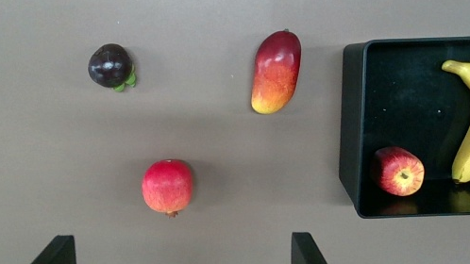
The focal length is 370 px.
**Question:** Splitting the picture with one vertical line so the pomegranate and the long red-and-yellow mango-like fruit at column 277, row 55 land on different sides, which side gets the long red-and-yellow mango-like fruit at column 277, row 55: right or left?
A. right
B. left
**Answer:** A. right

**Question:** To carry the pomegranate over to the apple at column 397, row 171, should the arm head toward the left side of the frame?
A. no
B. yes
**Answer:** A. no

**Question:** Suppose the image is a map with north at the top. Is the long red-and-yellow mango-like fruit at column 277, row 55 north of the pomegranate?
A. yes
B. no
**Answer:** A. yes

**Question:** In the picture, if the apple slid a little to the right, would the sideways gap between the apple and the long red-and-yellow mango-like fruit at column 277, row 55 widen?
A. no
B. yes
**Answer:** B. yes

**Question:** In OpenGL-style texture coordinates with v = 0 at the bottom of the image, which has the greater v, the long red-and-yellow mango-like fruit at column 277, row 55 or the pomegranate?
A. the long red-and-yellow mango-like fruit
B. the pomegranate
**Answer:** A. the long red-and-yellow mango-like fruit

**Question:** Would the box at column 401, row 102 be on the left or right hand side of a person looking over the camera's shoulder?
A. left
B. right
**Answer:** B. right

